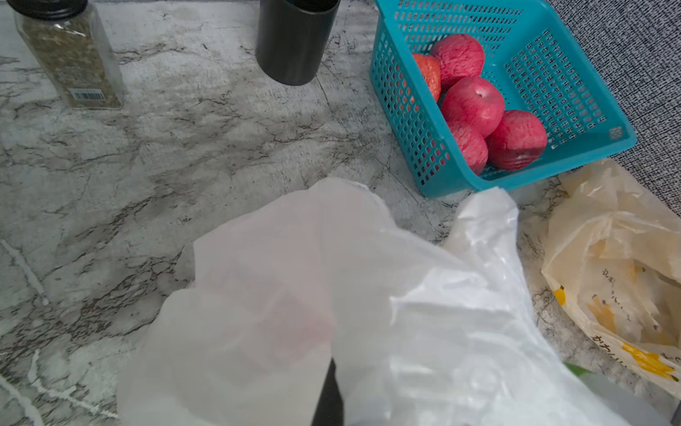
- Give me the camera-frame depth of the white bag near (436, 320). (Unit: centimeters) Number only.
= 6.8
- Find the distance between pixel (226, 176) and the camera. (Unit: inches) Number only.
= 11.6
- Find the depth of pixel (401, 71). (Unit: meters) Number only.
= 0.324
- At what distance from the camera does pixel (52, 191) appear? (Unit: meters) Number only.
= 0.241
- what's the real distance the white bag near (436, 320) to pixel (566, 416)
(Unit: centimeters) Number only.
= 3.0
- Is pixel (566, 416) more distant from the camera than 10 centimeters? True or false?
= false
